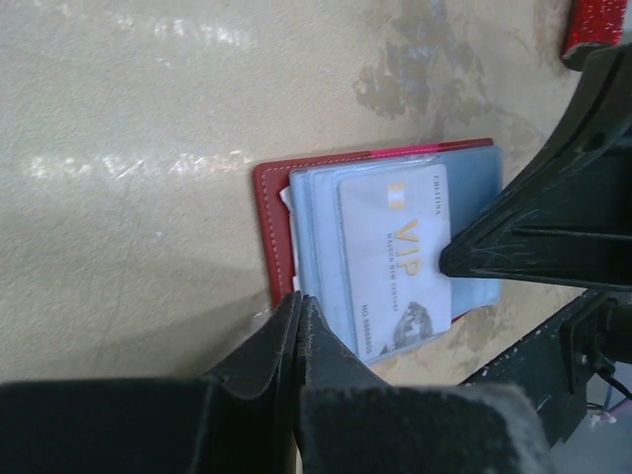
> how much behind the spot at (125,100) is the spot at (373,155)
about 5.7 centimetres
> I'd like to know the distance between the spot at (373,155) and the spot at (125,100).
about 10.4 centimetres
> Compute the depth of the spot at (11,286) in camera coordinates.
about 10.6 centimetres
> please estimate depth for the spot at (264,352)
about 8.9 centimetres
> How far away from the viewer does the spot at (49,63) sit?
about 10.9 centimetres
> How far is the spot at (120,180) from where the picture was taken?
about 12.2 centimetres
